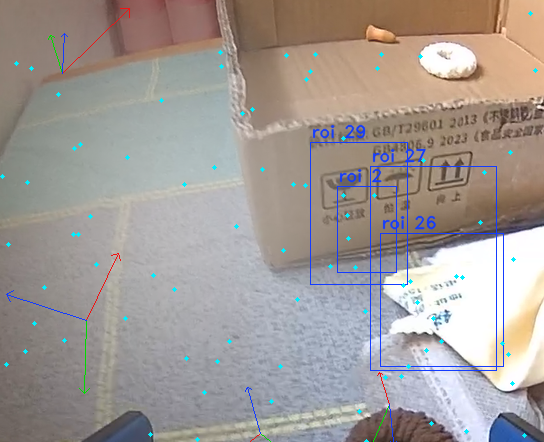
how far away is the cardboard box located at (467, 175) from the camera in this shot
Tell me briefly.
Roughly 22.2 centimetres from the viewpoint.
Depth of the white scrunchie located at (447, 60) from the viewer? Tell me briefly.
Close to 34.7 centimetres.
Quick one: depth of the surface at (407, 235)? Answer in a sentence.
The surface at (407, 235) sits about 24.1 centimetres away.
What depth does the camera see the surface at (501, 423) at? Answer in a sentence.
The depth is 11.8 centimetres.
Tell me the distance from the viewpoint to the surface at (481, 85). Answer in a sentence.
It's roughly 34.0 centimetres from the lens.
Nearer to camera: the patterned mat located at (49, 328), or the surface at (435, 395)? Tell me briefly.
Going with the surface at (435, 395).
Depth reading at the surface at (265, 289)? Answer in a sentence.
Its depth is about 23.7 centimetres.
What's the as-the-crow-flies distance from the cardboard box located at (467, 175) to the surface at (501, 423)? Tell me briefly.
Roughly 13.0 centimetres.
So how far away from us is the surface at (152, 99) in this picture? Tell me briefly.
Somewhere near 39.1 centimetres.
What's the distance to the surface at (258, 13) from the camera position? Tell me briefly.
39.7 centimetres.
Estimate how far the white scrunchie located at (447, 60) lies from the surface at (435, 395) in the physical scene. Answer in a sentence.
It's about 26.2 centimetres.
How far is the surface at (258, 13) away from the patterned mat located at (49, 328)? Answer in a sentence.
I get 28.8 centimetres.
